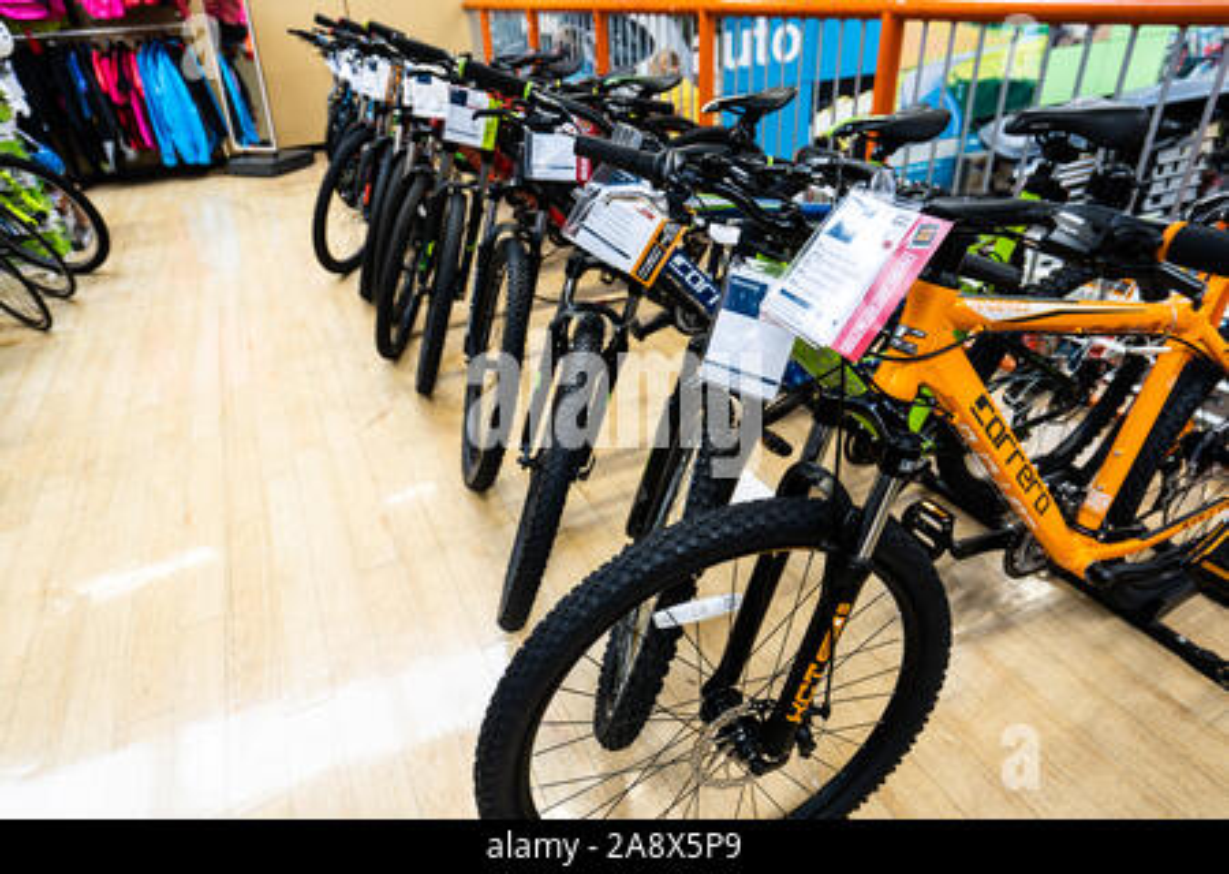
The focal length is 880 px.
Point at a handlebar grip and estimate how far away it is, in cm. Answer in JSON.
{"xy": [624, 157], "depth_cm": 138.5}
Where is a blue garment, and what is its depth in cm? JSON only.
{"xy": [173, 110], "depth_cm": 494.5}
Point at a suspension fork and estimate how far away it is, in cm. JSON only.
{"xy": [828, 604], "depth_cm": 130.8}
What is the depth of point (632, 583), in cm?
125.8
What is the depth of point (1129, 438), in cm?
163.6
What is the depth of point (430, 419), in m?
2.530
